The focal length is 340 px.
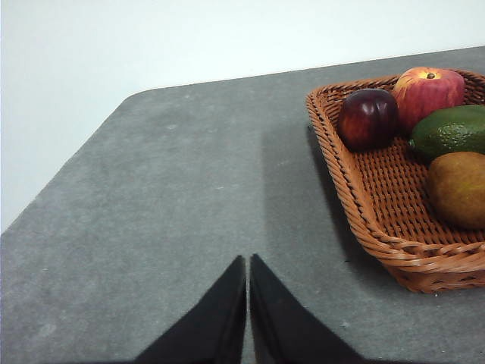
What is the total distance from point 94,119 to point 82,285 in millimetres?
548

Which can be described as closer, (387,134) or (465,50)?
(387,134)

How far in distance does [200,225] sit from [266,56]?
0.467 m

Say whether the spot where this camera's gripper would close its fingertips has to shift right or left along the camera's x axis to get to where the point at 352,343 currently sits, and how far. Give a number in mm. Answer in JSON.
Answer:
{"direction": "right", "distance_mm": 63}

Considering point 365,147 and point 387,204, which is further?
point 365,147

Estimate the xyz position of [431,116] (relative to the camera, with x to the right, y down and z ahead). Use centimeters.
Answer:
(17.1, -6.2, 32.4)

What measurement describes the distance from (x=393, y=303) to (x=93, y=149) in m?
0.435

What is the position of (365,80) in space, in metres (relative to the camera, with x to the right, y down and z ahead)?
(0.139, -0.121, 0.412)

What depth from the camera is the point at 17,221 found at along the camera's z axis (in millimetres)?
371

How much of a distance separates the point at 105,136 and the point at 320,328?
1.731 ft

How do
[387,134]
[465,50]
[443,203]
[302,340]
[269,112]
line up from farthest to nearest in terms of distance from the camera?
[465,50], [269,112], [387,134], [443,203], [302,340]

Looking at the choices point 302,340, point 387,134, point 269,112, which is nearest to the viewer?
point 302,340

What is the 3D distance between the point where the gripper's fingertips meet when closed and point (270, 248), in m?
0.168

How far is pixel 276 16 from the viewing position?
2.109ft

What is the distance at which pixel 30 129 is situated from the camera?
75.2 cm

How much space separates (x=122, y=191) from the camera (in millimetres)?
393

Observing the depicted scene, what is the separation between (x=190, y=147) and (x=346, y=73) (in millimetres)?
349

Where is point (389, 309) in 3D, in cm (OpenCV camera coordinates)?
(9.3, 8.4, 22.8)

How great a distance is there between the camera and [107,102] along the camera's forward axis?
724 millimetres

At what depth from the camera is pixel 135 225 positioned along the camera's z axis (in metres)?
0.338

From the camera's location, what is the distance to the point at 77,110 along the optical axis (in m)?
0.734

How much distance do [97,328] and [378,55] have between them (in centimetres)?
67.7

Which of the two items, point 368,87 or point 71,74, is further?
point 71,74

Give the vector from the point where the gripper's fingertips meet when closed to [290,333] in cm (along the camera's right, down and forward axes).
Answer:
(0.8, 0.3, -4.8)

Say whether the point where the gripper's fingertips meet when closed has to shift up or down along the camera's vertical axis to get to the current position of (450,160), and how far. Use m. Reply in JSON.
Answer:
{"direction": "up", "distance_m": 0.047}

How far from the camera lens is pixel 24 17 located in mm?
635

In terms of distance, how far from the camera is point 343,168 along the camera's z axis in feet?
0.893
